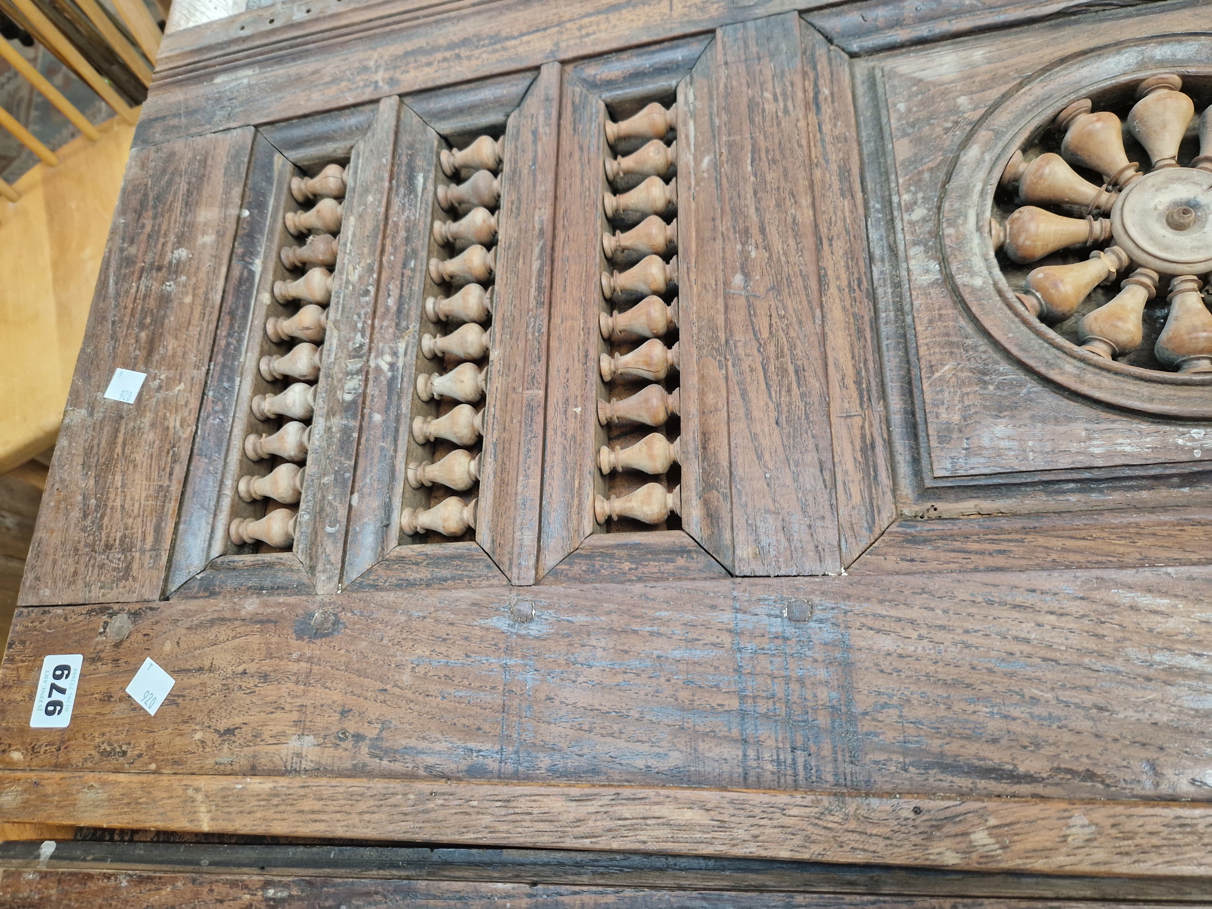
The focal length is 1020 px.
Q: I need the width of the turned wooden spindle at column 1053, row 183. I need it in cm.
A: 2.2
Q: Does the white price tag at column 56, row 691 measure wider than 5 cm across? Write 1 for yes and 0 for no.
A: 0
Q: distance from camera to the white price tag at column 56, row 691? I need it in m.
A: 0.517
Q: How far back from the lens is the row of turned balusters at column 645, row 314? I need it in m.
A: 0.505
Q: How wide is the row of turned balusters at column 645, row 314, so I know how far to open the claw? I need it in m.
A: 0.039
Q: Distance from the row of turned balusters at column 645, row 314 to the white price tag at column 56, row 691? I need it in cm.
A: 35.3
